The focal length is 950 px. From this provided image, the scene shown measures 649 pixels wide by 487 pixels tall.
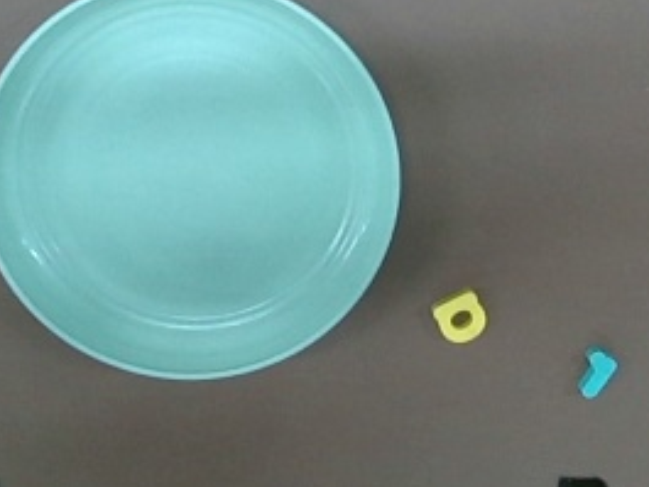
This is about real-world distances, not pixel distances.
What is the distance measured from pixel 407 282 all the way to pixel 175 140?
5.50 inches

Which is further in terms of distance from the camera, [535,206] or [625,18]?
[535,206]

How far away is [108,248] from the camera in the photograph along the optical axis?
47.5cm

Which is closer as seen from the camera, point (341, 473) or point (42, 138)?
point (42, 138)

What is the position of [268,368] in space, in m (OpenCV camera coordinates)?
(-0.029, 0.064, 0.507)

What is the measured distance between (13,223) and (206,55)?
123 mm

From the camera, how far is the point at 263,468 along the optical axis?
526mm

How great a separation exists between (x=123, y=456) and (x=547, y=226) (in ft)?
0.83

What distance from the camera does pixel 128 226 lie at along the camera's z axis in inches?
18.61

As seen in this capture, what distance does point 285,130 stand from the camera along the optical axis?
0.46 meters

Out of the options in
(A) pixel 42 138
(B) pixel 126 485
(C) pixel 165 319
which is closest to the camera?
(A) pixel 42 138

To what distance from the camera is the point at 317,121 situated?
460mm

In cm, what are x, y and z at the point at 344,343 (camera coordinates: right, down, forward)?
(1.0, 5.1, 50.5)

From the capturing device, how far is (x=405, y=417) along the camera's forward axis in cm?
52.1

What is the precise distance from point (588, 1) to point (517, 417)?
0.23 metres

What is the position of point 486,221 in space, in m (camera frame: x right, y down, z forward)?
(0.083, -0.012, 0.488)

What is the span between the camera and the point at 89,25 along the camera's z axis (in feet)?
1.41

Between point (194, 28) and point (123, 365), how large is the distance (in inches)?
6.59

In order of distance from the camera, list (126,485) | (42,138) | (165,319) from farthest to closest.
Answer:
(126,485) → (165,319) → (42,138)

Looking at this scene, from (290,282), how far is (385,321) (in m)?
0.06

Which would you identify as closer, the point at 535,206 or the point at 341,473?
the point at 535,206

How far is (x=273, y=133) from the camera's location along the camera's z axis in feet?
1.51

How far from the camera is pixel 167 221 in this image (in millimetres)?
473
